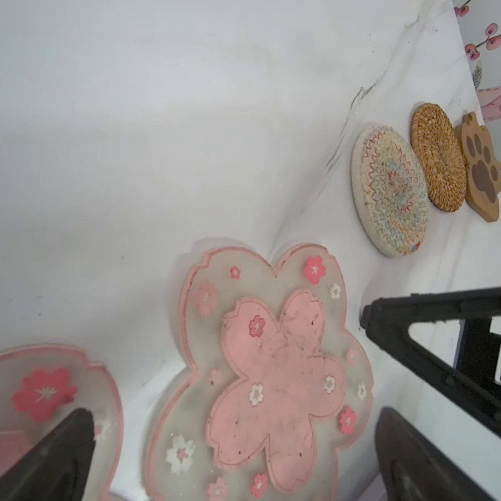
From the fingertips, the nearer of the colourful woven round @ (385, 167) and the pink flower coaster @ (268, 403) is the pink flower coaster.
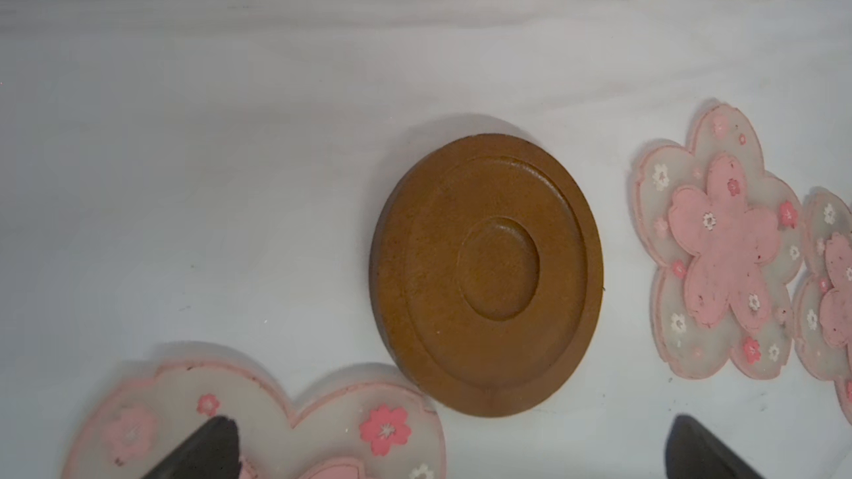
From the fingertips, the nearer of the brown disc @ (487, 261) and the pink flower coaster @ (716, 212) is the brown disc.
